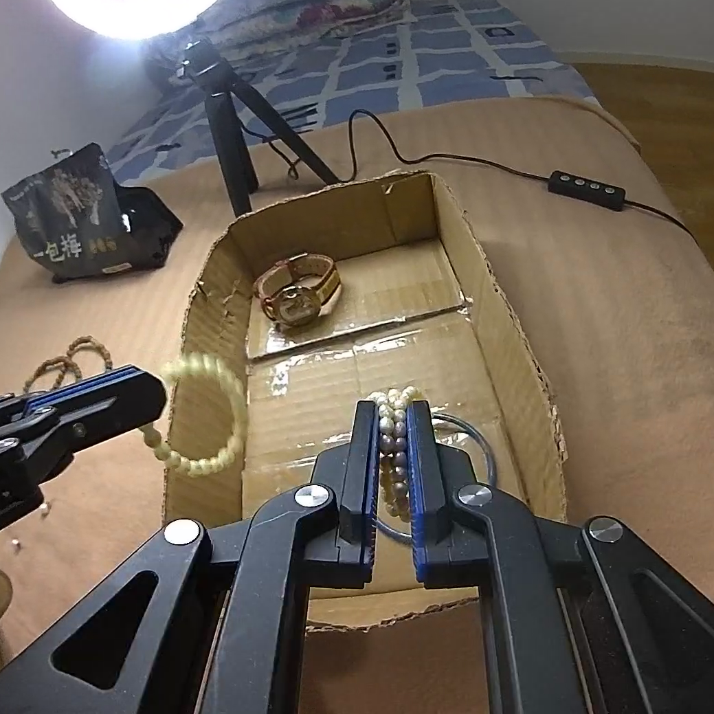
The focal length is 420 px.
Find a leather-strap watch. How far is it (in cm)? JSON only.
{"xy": [291, 302], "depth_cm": 27.8}
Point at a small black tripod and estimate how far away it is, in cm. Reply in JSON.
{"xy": [203, 62], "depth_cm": 28.3}
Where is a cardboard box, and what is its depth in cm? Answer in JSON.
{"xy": [421, 314], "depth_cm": 27.8}
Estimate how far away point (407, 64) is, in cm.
67.3
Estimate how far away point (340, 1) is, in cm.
84.6
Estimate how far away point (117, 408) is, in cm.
11.8
